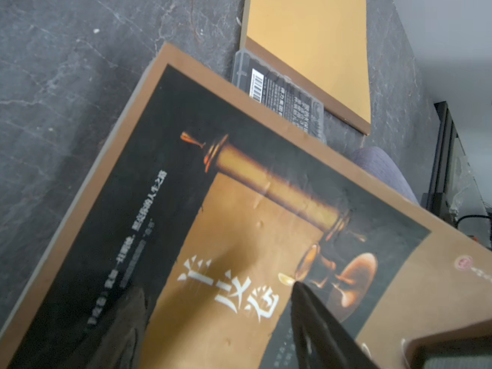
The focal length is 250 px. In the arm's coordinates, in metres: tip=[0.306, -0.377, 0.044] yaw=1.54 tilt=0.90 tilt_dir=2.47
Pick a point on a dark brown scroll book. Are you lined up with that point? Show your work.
Dark brown scroll book: at (218, 208)
Spot straight below the gripper: (215, 290)
Error right in the image ≈ -0.004 m
Error up in the image ≈ 0.029 m
Image right, in the arm's axes = (cos(yaw), sin(yaw)) = (cos(1.54), sin(1.54)) = (0.031, 1.000)
Image up, in the arm's axes = (-sin(yaw), cos(yaw)) = (-1.000, 0.031)
Move = error right × image right + error up × image up = -0.004 × (0.031, 1.000) + 0.029 × (-1.000, 0.031) = (-0.029, -0.003) m
Target = tip + move = (0.306, -0.377) + (-0.029, -0.003) = (0.277, -0.380) m
Distance to move = √((-0.029)² + (-0.003)²) = 0.029 m
Lined up (within 0.02 m)? 0.029 ≥ 0.02, so no
